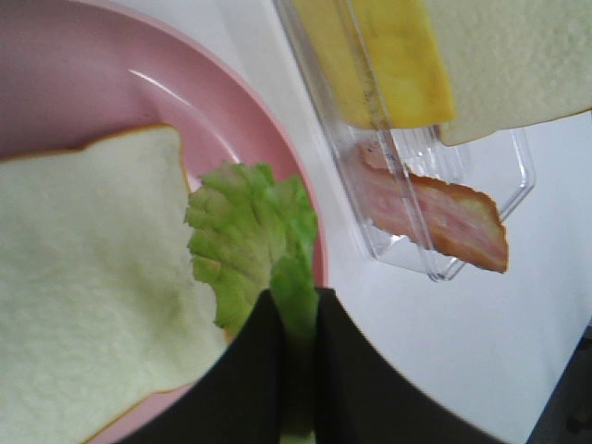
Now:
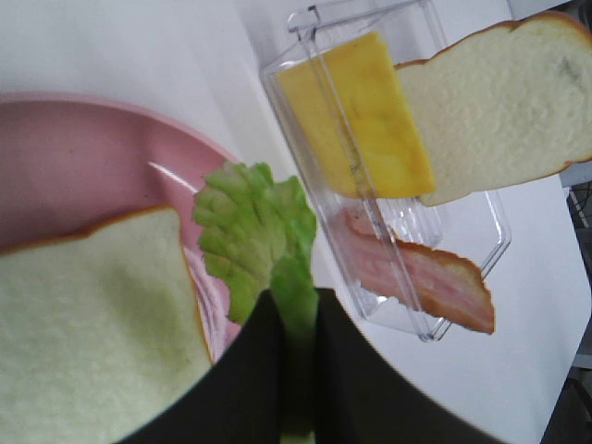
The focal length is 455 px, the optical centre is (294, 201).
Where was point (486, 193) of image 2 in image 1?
[511, 132]
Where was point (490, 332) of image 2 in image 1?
[502, 271]
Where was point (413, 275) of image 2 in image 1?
[426, 210]
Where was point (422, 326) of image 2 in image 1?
[433, 265]
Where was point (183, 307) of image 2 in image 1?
[183, 229]
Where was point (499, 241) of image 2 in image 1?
[522, 185]
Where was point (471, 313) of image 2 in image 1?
[484, 249]
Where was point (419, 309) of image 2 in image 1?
[430, 248]
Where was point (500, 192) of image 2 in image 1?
[528, 133]
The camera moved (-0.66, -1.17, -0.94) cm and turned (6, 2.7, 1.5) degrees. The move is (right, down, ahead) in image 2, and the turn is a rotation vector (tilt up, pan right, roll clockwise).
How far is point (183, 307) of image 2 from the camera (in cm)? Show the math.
Same point in image 1: (183, 229)
Lens distortion: small
Without the rotation = (183, 229) rotated by (-6, -2.7, -1.5) degrees = (160, 281)
Parallax in y = 281 - 307 = -26 px
Pixels from centre = 281 - 201 = 80 px
Depth = (focal length * move down - pixels from centre * move ahead) / parallax = (455 * (-1.17) - 80 * (-0.94)) / (-26) = (-532.35 - (-75.2)) / (-26) = -457.15 / (-26) = 17.6 cm
